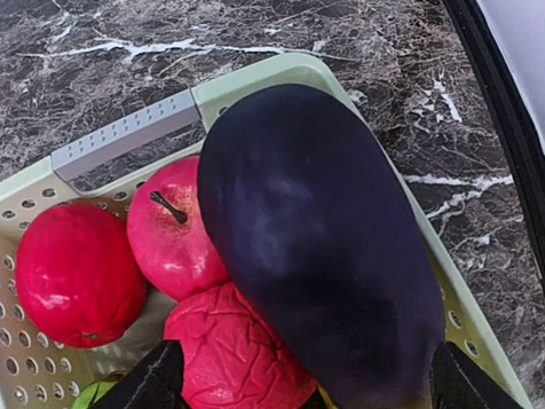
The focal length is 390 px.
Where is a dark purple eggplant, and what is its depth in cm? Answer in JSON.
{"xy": [313, 229], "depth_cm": 10.7}
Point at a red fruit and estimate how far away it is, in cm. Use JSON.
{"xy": [81, 286], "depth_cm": 15.3}
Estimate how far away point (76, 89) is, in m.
0.29
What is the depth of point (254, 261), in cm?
11.2
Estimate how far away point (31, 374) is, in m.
0.14
